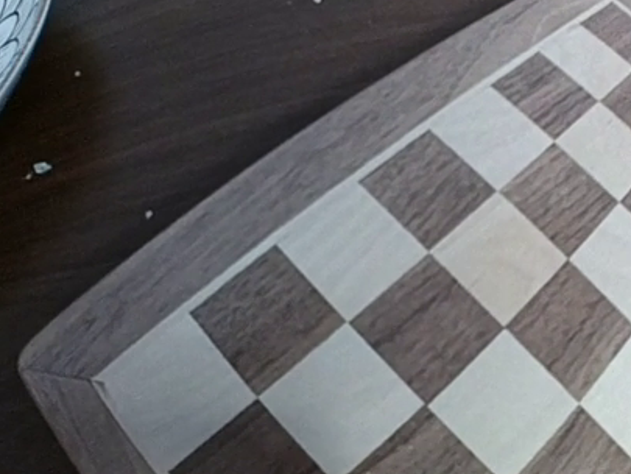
Looking at this photo, what's the depth of the point at <211, 415>? -> 12.7 centimetres
Quick one: depth of the point at <225, 147>? -> 19.0 centimetres
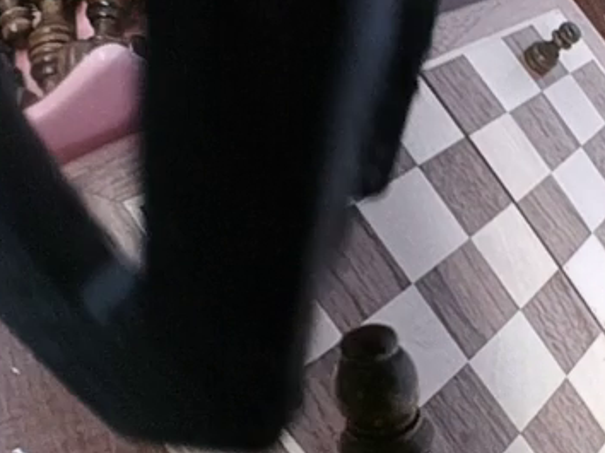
Looking at this photo, what's the depth of the dark pawn at <381, 409>? -> 7.5 centimetres
Quick one: depth of the point at <373, 252>? -> 17.7 centimetres
